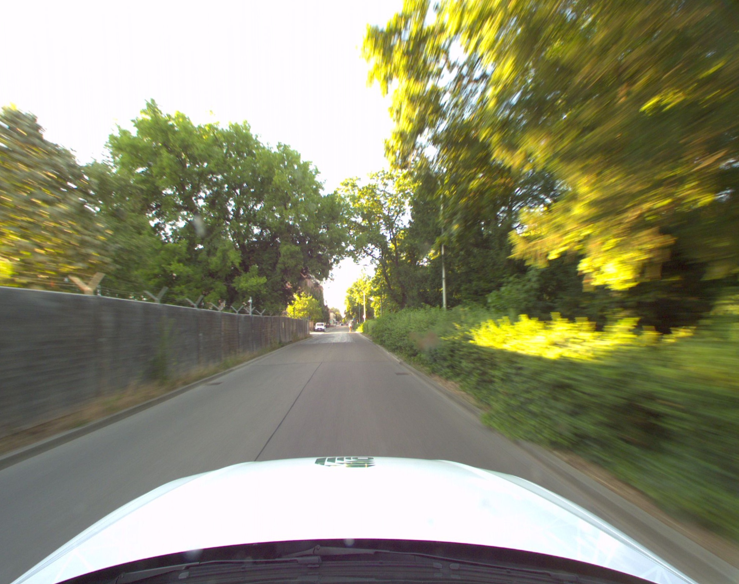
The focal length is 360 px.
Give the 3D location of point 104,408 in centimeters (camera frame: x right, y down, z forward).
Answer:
(-492, 213, 608)

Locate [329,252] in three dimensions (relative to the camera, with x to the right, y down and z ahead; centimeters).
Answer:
(-287, -263, 2460)

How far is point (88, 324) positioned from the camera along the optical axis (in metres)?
6.22

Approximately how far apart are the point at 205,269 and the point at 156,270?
4822 mm

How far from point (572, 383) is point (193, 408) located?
6.63 meters

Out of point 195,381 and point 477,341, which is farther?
point 195,381

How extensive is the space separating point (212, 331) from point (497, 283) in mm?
11384

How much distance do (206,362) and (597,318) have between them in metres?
11.2

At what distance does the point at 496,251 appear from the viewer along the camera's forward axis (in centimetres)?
1573

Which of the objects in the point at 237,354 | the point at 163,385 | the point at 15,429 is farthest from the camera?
the point at 237,354

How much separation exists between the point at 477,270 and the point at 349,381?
11.0 meters

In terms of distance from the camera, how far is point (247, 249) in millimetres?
29057

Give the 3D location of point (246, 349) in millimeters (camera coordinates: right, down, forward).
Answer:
(-6091, 2808, 16992)

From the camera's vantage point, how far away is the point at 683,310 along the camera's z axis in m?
8.08

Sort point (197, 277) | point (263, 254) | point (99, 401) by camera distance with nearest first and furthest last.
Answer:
point (99, 401) → point (197, 277) → point (263, 254)

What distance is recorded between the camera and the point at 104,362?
21.3ft

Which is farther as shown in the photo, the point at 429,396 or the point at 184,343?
the point at 184,343

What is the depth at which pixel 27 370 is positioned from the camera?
487 centimetres

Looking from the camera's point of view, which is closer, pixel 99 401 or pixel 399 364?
pixel 99 401

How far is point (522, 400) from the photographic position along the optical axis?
497cm

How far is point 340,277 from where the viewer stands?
29.7m

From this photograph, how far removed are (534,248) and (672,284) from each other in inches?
216

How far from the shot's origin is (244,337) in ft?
55.3
